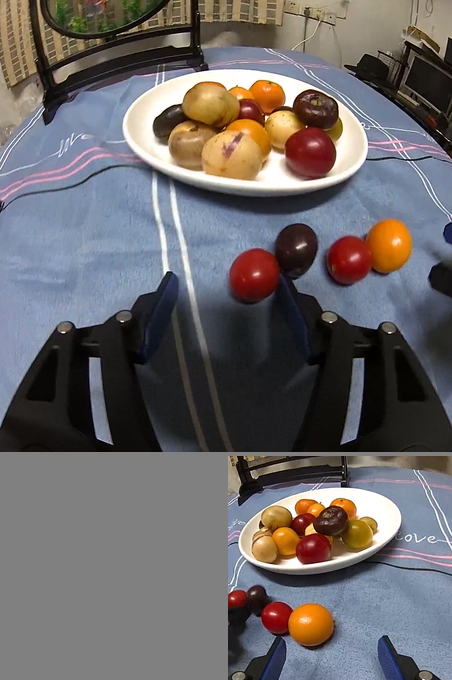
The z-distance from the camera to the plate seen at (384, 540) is 21.2 cm.
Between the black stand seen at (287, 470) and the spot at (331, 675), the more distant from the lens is the black stand seen at (287, 470).
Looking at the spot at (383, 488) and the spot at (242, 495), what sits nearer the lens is the spot at (383, 488).
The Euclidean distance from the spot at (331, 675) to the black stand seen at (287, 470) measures 58.0 cm.
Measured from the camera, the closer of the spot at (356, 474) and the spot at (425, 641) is the spot at (425, 641).
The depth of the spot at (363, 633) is 15.8 cm.
